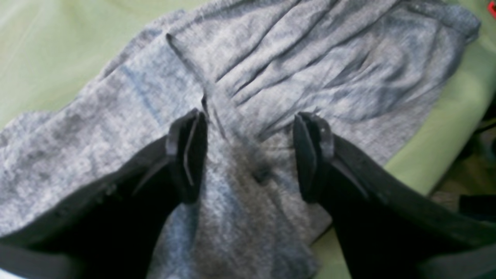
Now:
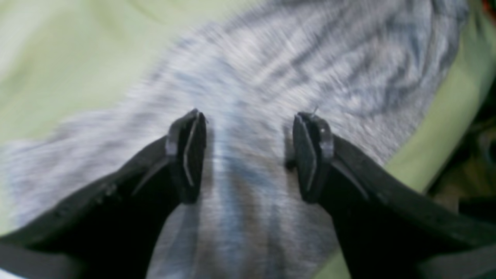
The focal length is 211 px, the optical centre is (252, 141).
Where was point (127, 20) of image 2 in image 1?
[84, 11]
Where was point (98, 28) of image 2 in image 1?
[50, 20]
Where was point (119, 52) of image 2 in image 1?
[72, 49]
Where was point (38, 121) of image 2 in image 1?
out of view
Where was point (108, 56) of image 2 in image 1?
[59, 53]
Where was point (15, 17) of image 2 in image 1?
out of view
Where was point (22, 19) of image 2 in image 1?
out of view
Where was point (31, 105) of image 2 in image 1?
out of view
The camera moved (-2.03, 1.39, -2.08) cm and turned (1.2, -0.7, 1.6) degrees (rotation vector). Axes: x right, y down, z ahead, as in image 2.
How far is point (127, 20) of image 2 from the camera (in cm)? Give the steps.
Same point in image 1: (84, 11)
Lens distortion: small
Corrected for the turn = (84, 11) rotated by (-1.2, 0.7, -1.6) degrees = (87, 23)
Shift in x = 87 - 127 = -40 px
Pixels from centre = 87 - 252 = -165 px
Depth = (focal length * move right - pixels from centre * move ahead) / shift = (211 * (-2.03) - (-165) * (-2.08)) / (-40) = (-428.33 - 343.2) / (-40) = -771.53 / (-40) = 19.3 cm
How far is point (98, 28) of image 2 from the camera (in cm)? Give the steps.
Same point in image 1: (50, 20)
Lens distortion: small
Corrected for the turn = (50, 20) rotated by (-1.2, 0.7, -1.6) degrees = (54, 33)
Shift in x = 54 - 98 = -44 px
Pixels from centre = 54 - 252 = -198 px
Depth = (focal length * move right - pixels from centre * move ahead) / shift = (211 * (-2.03) - (-198) * (-2.08)) / (-44) = (-428.33 - 411.84) / (-44) = -840.17 / (-44) = 19.1 cm
